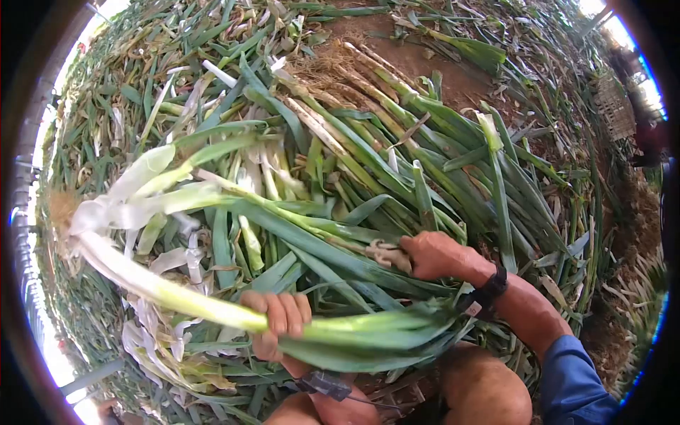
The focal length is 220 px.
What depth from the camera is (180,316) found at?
1.181 feet

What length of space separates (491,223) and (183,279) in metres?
0.815

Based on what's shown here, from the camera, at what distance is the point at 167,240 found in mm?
385

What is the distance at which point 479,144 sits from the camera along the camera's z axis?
51.9 cm

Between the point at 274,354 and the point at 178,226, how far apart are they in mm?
399

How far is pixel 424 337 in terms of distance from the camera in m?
0.269

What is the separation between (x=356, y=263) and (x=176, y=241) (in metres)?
0.454

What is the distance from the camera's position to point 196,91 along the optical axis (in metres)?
0.506

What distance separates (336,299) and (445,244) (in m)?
0.341

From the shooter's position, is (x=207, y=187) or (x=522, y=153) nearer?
(x=207, y=187)

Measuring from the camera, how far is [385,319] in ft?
0.984

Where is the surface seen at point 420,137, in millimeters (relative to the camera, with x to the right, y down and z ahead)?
(201, -209, 535)

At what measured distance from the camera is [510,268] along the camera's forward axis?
44.6cm

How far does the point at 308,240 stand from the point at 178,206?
295 millimetres

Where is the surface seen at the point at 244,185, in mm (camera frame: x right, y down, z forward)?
(-252, -75, 502)

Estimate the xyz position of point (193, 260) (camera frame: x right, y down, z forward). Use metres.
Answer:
(-0.350, 0.104, 0.403)

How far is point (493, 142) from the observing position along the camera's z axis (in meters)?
0.466

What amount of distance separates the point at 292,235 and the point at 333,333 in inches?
11.52

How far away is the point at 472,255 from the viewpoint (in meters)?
0.304
